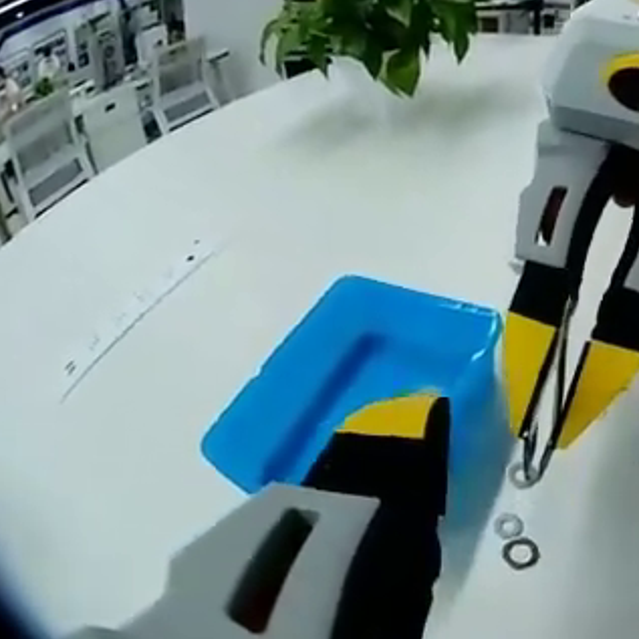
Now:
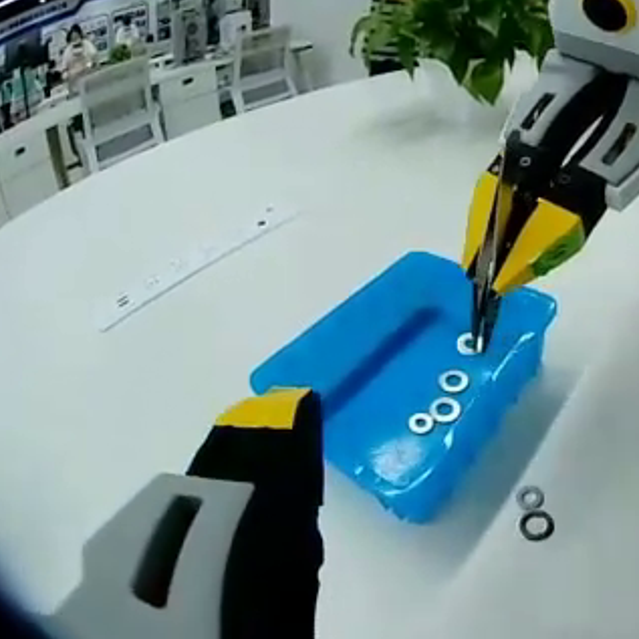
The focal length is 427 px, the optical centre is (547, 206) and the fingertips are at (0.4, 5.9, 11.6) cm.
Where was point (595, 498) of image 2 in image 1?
[576, 521]
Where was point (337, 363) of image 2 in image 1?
[287, 408]
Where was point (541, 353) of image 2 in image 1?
[494, 371]
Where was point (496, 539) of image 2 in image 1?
[483, 570]
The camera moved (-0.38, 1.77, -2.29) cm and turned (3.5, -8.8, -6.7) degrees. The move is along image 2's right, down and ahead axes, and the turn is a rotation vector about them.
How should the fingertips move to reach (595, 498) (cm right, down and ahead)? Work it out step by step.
Match in image 1: (576, 521)
Lens distortion: too large to triangulate
Depth by eye ≈ 19.6 cm
Right of the camera ≈ 2.7 cm
Down from the camera ≈ 16.3 cm
Offset = (right, down, depth) - fingertips = (2.7, 16.3, 19.6) - (0.4, 5.9, 11.6) = (2.3, 10.4, 8.0) cm
Between the fingers? no
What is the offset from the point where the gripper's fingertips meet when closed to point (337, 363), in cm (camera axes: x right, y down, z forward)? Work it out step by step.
Match in image 1: (287, 408)
Lens distortion: too large to triangulate
Depth by eye ≈ 24.5 cm
Right of the camera ≈ -14.0 cm
Down from the camera ≈ 10.4 cm
Offset = (right, down, depth) - fingertips = (-14.0, 10.4, 24.5) - (0.4, 5.9, 11.6) = (-14.4, 4.5, 12.9) cm
Between the fingers? no
